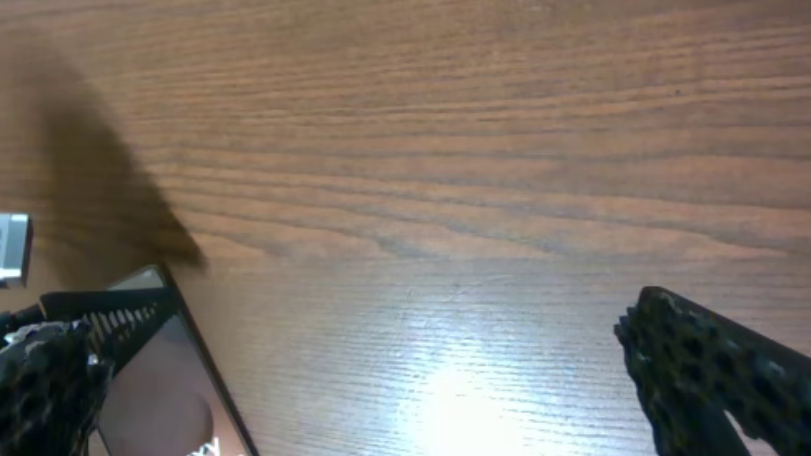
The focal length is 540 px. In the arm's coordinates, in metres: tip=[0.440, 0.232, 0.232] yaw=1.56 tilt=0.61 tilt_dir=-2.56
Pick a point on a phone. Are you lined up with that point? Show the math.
Phone: at (170, 401)
Going straight down, the gripper lands at: (487, 244)
Gap right in the image ~ -0.220 m
Gap up in the image ~ -0.121 m
Image right, in the arm's axes = (cos(yaw), sin(yaw)) = (cos(1.56), sin(1.56)) = (0.011, 1.000)
Image up, in the arm's axes = (-sin(yaw), cos(yaw)) = (-1.000, 0.011)
Move = gap right * image right + gap up * image up = -0.220 * (0.011, 1.000) + (-0.121) * (-1.000, 0.011) = (0.119, -0.221) m
Goal = tip + move = (0.440, 0.232) + (0.119, -0.221) = (0.559, 0.011) m
Distance to move = sqrt(0.119**2 + (-0.221)**2) = 0.251 m
Lined up (within 0.02 m)? 0.251 >= 0.02, so no
